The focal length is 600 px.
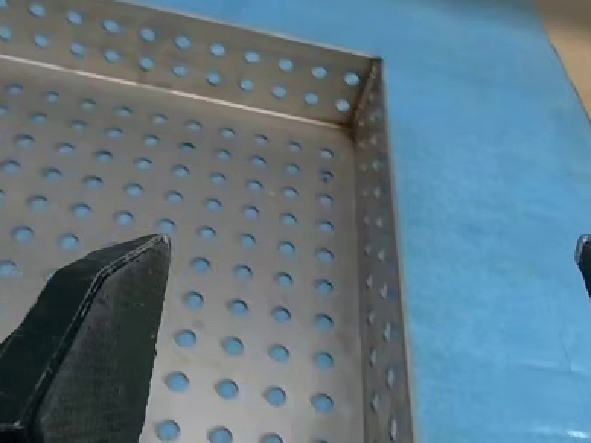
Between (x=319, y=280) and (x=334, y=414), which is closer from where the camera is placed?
(x=334, y=414)

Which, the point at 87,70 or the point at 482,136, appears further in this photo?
the point at 482,136

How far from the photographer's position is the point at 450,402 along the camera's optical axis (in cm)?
18.5

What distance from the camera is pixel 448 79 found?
0.319 metres

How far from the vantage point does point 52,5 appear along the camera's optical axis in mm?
233

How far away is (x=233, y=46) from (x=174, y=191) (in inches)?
2.68

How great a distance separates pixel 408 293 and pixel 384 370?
0.172 ft

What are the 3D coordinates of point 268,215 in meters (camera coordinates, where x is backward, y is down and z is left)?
(-0.224, -0.002, 0.010)

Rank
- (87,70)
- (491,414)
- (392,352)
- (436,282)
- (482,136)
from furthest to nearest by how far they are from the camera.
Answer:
(482,136) → (87,70) → (436,282) → (491,414) → (392,352)

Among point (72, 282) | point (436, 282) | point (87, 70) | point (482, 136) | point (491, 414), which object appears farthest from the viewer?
point (482, 136)

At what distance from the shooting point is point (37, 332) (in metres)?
0.069

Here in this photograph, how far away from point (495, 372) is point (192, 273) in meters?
0.104

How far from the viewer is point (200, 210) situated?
0.713 ft

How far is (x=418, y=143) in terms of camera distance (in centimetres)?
27.3

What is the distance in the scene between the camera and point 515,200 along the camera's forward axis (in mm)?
259

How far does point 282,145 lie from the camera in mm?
253

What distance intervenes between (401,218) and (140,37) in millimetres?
129

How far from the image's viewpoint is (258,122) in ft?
0.850

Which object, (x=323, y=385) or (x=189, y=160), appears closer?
(x=323, y=385)

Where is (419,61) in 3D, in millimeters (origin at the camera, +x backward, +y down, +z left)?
(-325, -88, -68)

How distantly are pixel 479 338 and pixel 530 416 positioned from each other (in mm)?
29

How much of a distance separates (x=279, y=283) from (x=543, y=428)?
0.094m

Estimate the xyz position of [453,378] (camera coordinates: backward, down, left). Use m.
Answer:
(-0.191, 0.050, -0.050)
